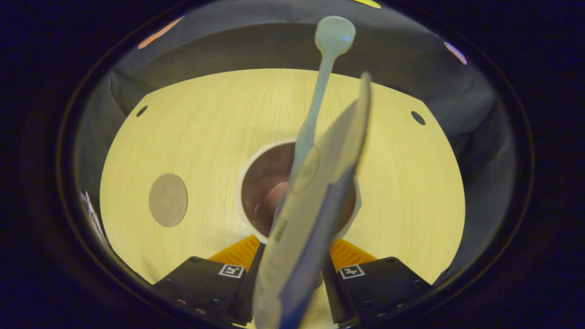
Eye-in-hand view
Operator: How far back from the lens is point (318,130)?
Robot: 24.1 cm
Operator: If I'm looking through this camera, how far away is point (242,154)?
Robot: 21.0 cm
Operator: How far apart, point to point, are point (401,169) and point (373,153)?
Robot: 6.9 cm
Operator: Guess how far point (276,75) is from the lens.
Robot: 30.5 cm
